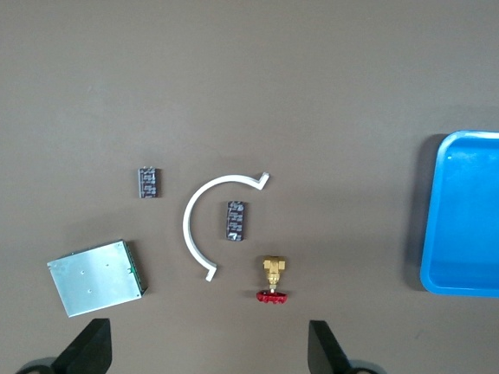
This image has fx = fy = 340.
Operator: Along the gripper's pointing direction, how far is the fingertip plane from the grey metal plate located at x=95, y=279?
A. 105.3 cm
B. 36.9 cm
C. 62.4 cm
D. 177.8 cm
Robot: B
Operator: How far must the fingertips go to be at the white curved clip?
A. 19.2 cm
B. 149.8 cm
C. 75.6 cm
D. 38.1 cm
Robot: D
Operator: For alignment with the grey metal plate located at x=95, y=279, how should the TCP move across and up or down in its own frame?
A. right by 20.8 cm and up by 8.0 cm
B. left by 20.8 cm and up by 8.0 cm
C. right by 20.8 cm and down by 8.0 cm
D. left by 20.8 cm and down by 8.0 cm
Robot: D
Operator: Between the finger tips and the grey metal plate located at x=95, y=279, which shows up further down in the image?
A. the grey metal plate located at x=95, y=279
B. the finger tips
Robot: B
